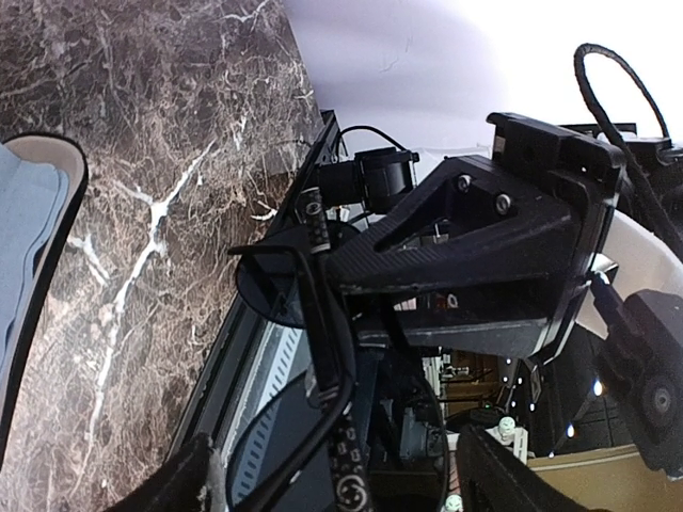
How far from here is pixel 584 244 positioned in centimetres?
10.6

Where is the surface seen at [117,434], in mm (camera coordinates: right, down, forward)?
(-131, 108, 179)

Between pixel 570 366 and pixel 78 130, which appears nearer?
pixel 78 130

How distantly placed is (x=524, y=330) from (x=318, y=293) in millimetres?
75

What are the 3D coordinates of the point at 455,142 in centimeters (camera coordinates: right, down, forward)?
(23.6, -22.2, 65.8)

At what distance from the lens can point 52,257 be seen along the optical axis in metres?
0.117

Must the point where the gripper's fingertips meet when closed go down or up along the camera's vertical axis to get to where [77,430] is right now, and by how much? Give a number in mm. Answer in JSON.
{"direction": "down", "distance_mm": 42}

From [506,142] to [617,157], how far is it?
5.0 centimetres

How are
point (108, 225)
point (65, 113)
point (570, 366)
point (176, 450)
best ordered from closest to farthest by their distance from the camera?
point (65, 113), point (108, 225), point (176, 450), point (570, 366)

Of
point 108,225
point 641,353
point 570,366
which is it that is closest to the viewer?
point 641,353

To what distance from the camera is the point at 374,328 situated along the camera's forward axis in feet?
0.366

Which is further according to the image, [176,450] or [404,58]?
[404,58]

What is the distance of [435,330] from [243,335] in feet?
0.816

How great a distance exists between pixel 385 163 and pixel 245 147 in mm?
180

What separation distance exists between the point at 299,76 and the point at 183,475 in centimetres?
55.1

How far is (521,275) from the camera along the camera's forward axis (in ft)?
0.349

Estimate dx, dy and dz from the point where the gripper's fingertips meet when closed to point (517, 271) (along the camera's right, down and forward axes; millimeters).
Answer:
(56, -50, 14)

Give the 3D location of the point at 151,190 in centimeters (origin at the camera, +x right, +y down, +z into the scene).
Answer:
(-12.7, -4.7, 23.2)

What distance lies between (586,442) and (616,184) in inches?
138.44

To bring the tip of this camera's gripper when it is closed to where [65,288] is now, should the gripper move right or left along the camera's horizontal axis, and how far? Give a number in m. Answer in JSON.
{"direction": "left", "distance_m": 0.148}

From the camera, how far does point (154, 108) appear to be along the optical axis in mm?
234

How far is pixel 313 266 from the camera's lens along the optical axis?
120 mm

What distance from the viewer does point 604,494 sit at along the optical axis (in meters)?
1.682

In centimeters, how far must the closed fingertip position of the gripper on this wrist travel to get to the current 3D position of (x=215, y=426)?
22.0

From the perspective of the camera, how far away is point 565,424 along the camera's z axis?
2553mm

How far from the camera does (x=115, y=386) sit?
7.31 inches

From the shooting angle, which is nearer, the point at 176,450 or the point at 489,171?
the point at 489,171
